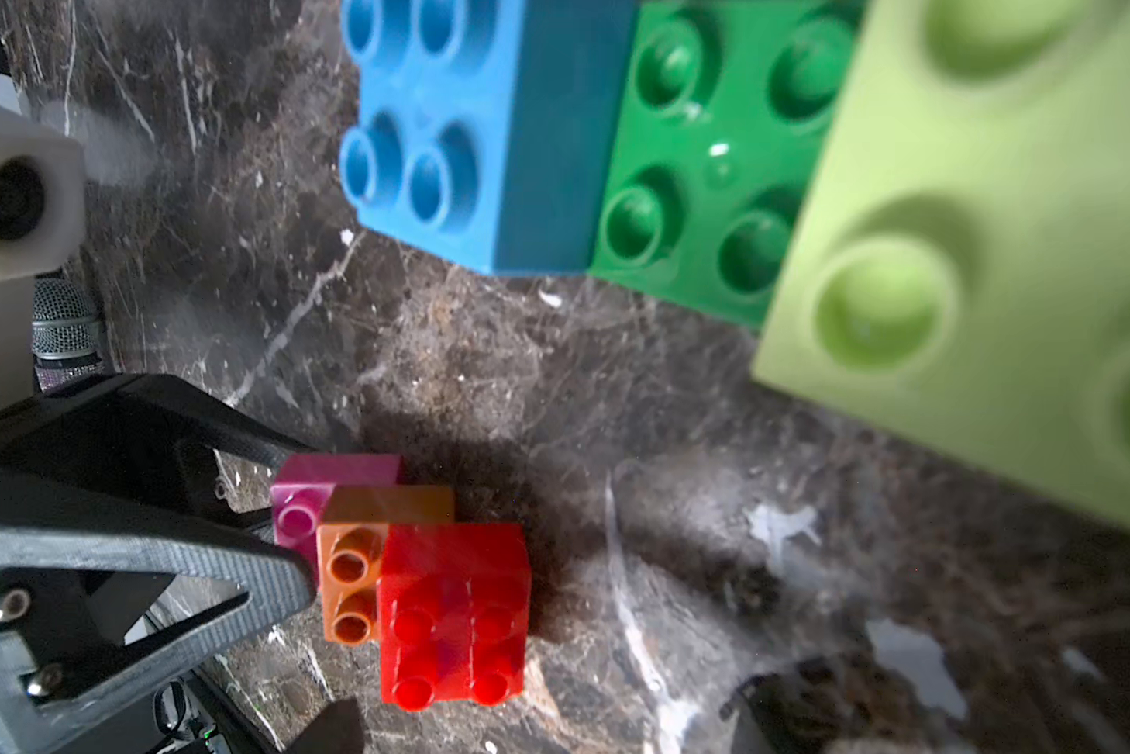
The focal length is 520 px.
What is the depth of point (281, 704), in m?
0.292
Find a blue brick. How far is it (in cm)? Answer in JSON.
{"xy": [488, 36], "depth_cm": 5.5}
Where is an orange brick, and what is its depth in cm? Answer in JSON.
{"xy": [364, 508], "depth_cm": 12.4}
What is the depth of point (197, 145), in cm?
21.5
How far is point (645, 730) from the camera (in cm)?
11.4
